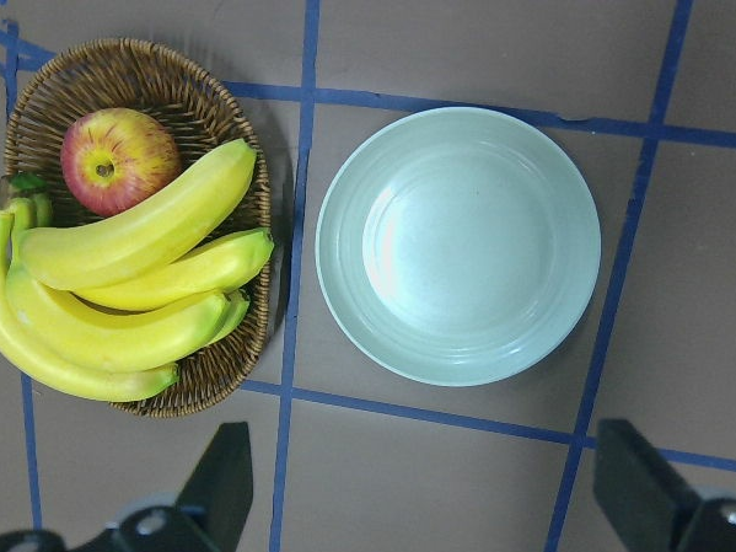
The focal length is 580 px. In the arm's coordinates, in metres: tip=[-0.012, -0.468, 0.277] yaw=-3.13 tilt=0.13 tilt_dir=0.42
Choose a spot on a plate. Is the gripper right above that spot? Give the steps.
Plate: at (457, 246)
Going straight down, the gripper lands at: (448, 251)
Error right in the image ~ 0.006 m
Error up in the image ~ 0.003 m
Image right, in the arm's axes = (cos(yaw), sin(yaw)) = (cos(-3.13), sin(-3.13)) = (-1.000, -0.012)
Image up, in the arm's axes = (-sin(yaw), cos(yaw)) = (0.012, -1.000)
Move = error right * image right + error up * image up = 0.006 * (-1.000, -0.012) + 0.003 * (0.012, -1.000) = (-0.006, -0.003) m
Goal = tip + move = (-0.012, -0.468) + (-0.006, -0.003) = (-0.018, -0.471) m
Length of the move = sqrt((-0.006)**2 + (-0.003)**2) = 0.007 m
Lined up (within 0.02 m)? 0.007 < 0.02, so yes
